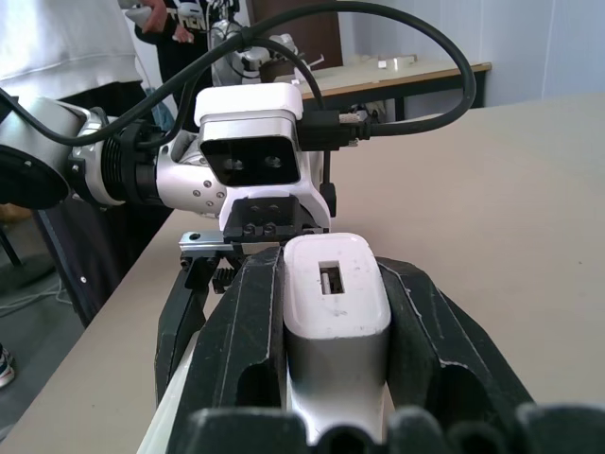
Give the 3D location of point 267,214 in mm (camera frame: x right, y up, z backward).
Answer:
(-15, 6, -185)

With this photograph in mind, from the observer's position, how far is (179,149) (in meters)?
0.27

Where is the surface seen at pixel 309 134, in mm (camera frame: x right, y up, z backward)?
(6, 44, -178)

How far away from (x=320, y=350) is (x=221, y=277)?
132 mm

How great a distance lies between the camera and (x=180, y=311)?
166 millimetres

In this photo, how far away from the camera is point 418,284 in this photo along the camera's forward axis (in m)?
0.07

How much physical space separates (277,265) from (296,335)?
1.6 centimetres

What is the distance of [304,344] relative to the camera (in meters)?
0.07

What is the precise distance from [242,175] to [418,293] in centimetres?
12.3

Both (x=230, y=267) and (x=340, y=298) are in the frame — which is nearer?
(x=340, y=298)

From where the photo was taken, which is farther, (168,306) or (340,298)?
(168,306)

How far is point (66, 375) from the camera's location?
0.710 ft

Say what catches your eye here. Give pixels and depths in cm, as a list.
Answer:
- person (66,37): 74.6 cm

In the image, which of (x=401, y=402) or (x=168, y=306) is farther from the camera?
(x=168, y=306)

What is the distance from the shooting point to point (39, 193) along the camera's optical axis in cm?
26.5

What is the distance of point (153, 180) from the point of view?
0.882 ft

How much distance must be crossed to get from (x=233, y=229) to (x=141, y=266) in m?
0.17

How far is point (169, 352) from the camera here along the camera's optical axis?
0.497ft
